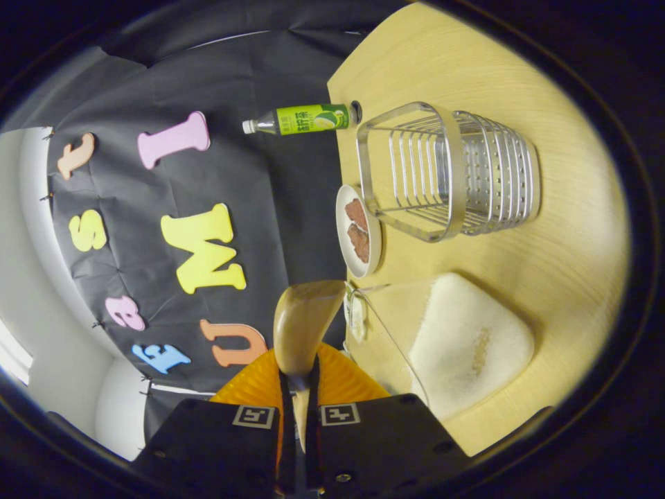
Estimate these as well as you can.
From the lens, the surface at <320, 309> is about four inches away.
Of the surface at <433, 300> and the surface at <161, 329>, the one nearer the lens is the surface at <433, 300>.
The surface at <415, 284> has a depth from the camera of fourteen inches.
